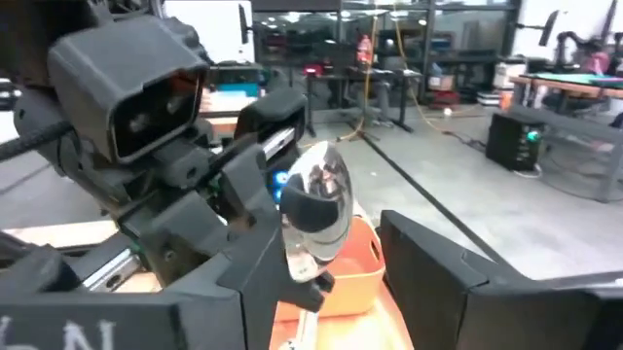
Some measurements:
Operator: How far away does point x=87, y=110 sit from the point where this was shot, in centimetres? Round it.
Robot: Around 11 cm
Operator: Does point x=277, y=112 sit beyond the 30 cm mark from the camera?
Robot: No
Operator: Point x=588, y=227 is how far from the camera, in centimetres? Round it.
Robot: Around 209 cm
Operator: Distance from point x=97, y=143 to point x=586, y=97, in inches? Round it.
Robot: Around 161 in
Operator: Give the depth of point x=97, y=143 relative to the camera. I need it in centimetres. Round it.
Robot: Around 12 cm
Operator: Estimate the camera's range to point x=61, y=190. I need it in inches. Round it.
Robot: Around 109 in
